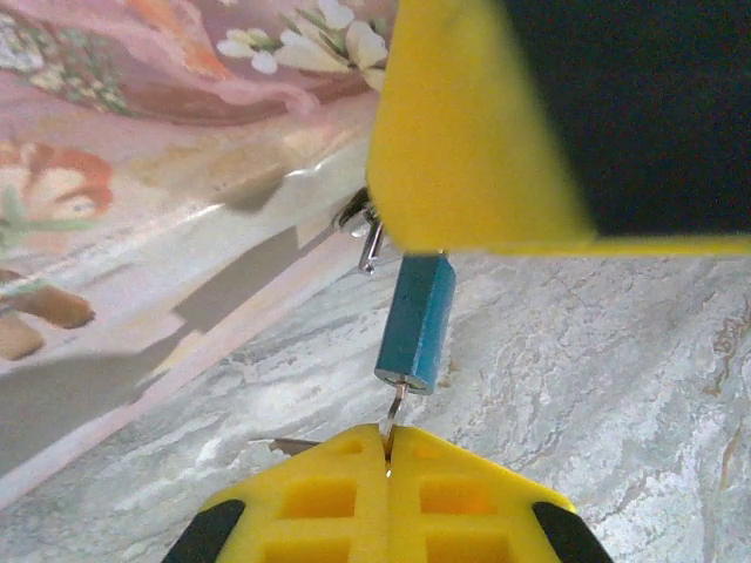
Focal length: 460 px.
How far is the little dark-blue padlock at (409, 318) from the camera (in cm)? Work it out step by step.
Real size ~ 1.2 cm
Endpoints: (388, 314), (447, 327)
Size in pixels = sqrt((447 - 388)**2 + (327 - 314)**2) = 60 px
Distance = focal length * real size / size in pixels = 460 * 1.2 / 60 = 9.2 cm
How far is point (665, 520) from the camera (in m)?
0.164
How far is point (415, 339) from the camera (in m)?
0.085
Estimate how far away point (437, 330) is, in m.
0.089
